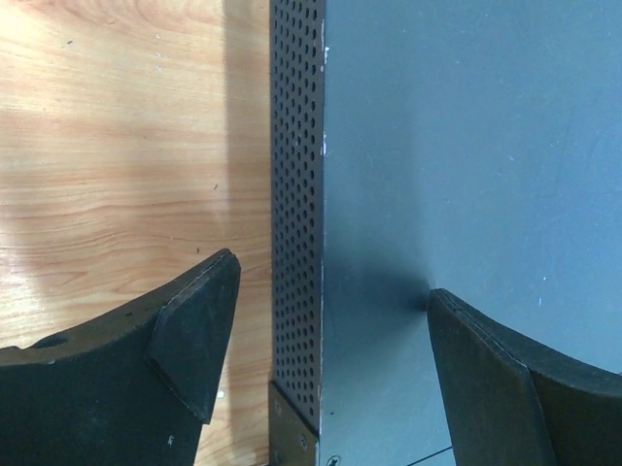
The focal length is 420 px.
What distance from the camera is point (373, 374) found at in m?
0.143

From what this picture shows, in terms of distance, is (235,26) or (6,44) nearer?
(6,44)

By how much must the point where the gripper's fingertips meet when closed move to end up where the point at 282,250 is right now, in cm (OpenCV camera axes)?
(-1.7, -1.3, 0.6)

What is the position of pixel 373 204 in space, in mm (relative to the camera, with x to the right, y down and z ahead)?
(20, -9, 132)

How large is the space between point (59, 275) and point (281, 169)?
0.259 ft

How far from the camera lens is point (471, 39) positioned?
0.451 ft

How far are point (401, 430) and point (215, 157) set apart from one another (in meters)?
0.121

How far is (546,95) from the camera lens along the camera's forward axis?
160 mm

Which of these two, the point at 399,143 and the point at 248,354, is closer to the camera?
the point at 399,143

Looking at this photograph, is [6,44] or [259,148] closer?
[6,44]

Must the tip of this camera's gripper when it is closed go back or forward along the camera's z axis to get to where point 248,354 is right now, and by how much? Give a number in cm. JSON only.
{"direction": "forward", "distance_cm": 2.0}

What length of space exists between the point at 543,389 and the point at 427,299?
3.29 inches

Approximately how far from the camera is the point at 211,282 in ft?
0.426

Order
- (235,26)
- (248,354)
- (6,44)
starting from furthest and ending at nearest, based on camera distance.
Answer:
(248,354) > (235,26) > (6,44)

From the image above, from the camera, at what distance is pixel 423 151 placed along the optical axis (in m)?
0.137

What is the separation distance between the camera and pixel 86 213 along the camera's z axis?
5.34 inches

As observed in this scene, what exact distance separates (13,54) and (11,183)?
36 mm

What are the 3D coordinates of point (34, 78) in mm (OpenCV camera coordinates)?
(-80, -45, 124)

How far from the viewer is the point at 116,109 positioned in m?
0.134

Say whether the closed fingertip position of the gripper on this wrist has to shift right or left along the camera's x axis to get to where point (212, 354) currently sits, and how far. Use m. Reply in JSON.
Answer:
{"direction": "left", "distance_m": 0.035}

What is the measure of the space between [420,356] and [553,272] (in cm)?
7.9

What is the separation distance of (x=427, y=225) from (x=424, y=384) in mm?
61

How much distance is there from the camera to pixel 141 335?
0.087 m

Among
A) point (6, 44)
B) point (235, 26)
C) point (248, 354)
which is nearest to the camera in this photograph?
point (6, 44)

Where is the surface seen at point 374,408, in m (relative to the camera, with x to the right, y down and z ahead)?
(0.022, 0.062, 0.146)

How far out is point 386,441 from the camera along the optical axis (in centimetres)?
15.1

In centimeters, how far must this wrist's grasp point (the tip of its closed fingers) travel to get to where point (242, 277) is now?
3.5
